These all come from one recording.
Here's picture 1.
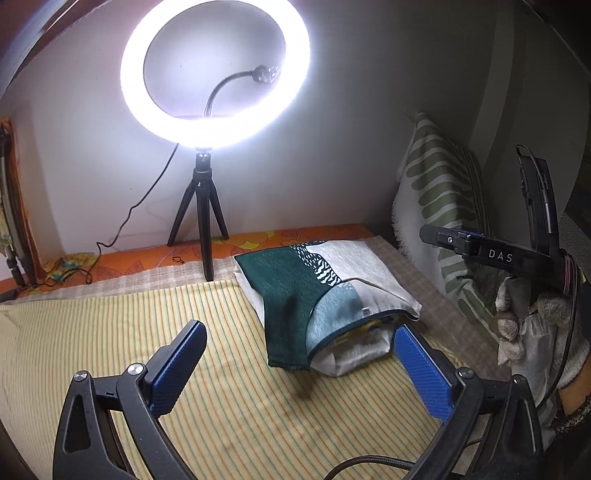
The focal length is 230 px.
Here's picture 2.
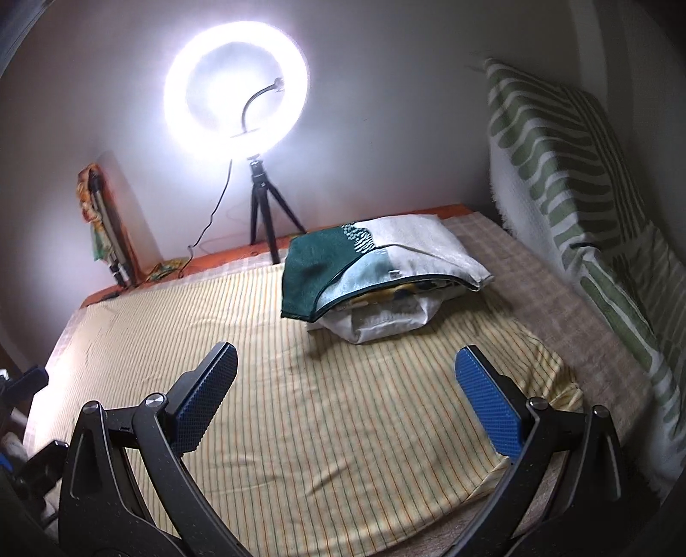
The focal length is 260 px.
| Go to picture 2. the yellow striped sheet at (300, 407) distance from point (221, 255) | 43.6 cm. |
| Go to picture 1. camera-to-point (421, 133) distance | 48.9 cm. |
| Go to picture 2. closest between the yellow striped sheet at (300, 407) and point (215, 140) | The yellow striped sheet at (300, 407). |
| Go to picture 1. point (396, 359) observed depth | 30.6 cm. |
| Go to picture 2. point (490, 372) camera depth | 8.1 cm. |
